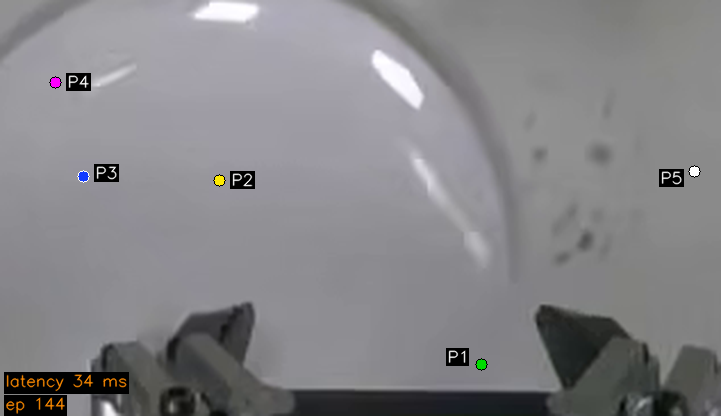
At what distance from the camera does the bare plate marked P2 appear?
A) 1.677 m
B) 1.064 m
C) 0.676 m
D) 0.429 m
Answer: D) 0.429 m
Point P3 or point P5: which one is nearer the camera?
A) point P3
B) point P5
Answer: A) point P3
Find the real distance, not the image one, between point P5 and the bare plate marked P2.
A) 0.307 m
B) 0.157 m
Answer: A) 0.307 m
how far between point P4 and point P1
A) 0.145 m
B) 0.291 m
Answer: B) 0.291 m
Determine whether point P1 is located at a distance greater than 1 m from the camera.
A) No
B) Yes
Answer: A) No
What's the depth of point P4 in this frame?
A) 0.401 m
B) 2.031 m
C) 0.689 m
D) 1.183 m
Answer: A) 0.401 m
